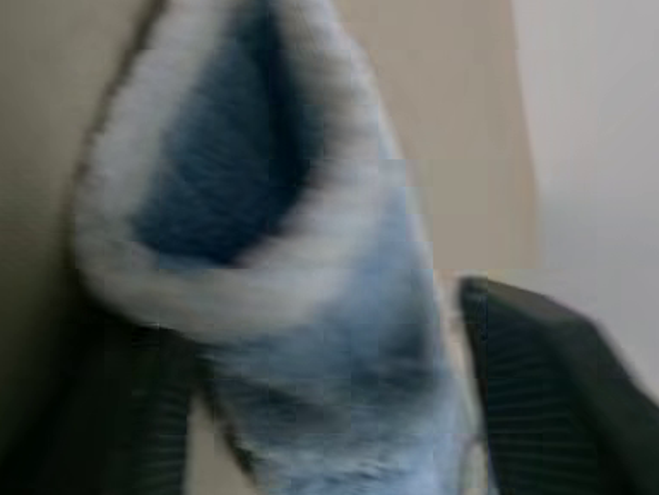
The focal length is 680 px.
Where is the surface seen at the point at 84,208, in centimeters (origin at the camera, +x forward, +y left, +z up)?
(7.4, 2.7, 0.4)

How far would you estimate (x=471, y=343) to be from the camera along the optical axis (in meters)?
0.093

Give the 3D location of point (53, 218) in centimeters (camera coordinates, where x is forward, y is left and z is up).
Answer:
(7.3, 3.1, 0.3)

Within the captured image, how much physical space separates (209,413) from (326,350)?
0.028m

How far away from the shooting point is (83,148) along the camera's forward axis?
0.247 ft

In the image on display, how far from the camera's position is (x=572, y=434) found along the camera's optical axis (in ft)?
0.237

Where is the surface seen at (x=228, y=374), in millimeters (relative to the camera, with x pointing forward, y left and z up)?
(86, 13, -16)

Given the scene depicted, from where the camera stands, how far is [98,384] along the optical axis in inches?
2.63

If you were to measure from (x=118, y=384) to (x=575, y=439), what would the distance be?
4.7cm

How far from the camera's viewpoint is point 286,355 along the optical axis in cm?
8.2

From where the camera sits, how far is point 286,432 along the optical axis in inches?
3.88

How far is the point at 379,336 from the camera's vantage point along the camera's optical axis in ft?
0.304

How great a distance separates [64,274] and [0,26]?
2.7 cm

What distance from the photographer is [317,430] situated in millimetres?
99

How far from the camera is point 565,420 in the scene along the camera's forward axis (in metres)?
0.074

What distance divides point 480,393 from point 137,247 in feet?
0.161
